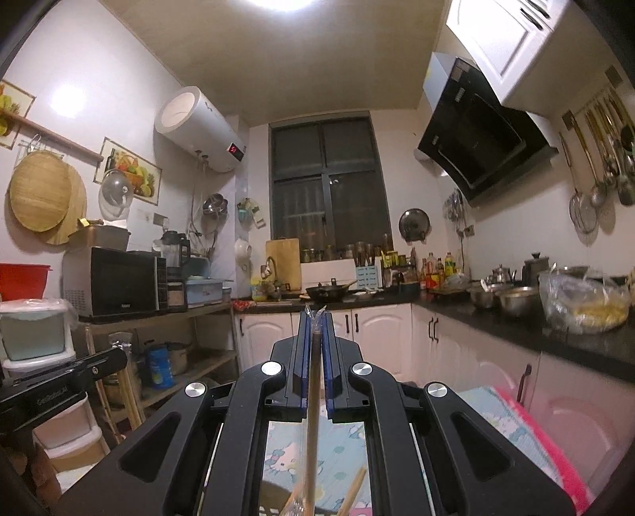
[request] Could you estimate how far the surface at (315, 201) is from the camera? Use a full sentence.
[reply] In this image, the depth of the surface at (315, 201) is roughly 2.40 m.
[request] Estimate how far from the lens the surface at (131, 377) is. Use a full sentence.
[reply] From where the picture was taken, the surface at (131, 377) is about 0.68 m away.
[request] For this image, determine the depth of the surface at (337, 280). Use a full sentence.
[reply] The distance from the camera to the surface at (337, 280) is 2.14 m.
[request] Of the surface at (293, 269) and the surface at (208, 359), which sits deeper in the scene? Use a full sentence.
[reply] Comparing how far the surface at (293, 269) and the surface at (208, 359) are from the camera, the farther is the surface at (293, 269).
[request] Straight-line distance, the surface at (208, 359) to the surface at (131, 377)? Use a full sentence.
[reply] The segment joining the surface at (208, 359) and the surface at (131, 377) has a length of 0.74 m.
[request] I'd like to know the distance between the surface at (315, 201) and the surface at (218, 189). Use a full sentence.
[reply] Between the surface at (315, 201) and the surface at (218, 189), the distance is 0.96 m.
